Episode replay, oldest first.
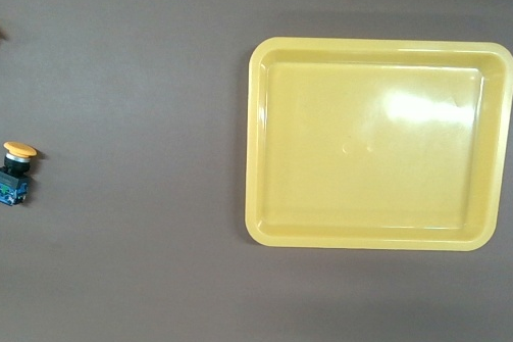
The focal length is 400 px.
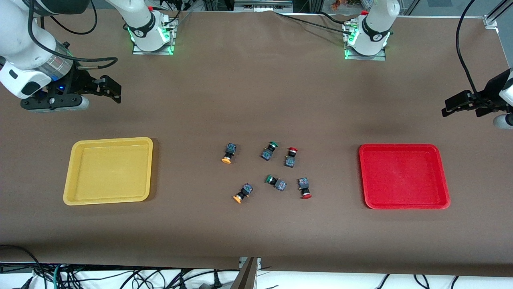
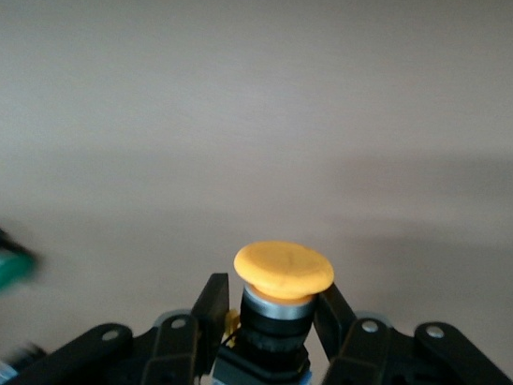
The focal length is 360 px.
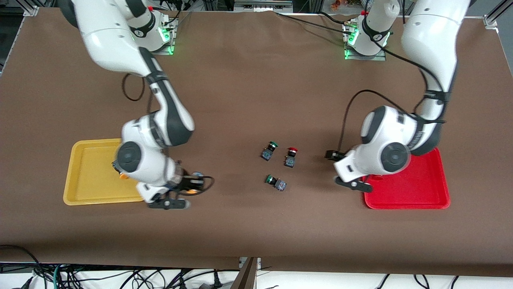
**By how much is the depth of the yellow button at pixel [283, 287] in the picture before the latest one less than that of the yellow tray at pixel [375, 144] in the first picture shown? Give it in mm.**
407

